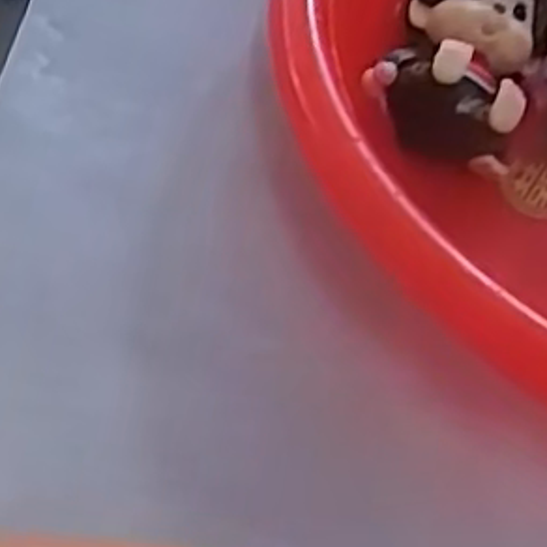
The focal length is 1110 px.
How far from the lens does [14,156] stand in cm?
19.3

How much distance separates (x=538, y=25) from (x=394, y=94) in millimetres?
28

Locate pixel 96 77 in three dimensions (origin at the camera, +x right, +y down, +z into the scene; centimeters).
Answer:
(-3.3, -3.7, 20.6)

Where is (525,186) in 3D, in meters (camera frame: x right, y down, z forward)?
(0.041, -0.014, 0.181)

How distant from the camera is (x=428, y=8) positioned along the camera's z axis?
0.182 m

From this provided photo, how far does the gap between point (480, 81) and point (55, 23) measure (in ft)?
0.284

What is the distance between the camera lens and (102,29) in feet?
0.698

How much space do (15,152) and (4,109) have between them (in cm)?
1.0

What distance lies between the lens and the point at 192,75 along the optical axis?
0.207 m

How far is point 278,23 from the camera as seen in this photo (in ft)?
0.578

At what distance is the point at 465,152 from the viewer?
0.178 meters

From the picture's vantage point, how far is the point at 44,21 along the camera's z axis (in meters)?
0.212

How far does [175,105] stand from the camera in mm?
202

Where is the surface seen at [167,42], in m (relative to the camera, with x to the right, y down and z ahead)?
(-0.021, -0.045, 0.212)

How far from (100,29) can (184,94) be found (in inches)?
0.95

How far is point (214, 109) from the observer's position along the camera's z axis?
0.662 ft
